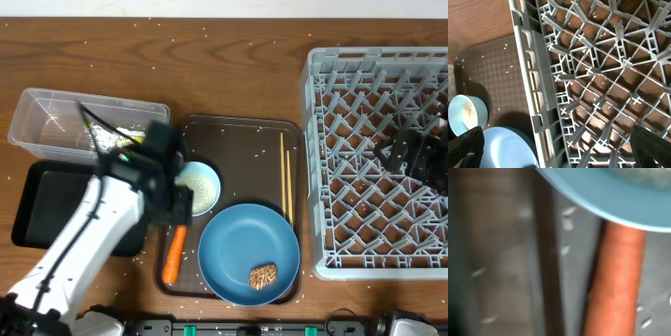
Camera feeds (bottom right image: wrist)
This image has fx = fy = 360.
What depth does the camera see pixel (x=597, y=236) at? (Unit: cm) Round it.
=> 18 cm
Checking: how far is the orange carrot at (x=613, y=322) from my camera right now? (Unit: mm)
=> 192 mm
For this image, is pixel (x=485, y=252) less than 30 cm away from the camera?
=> Yes
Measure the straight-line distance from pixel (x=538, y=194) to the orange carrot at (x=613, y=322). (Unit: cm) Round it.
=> 8 cm
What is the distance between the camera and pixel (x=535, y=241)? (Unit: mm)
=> 187 mm
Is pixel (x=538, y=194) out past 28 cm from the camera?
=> No
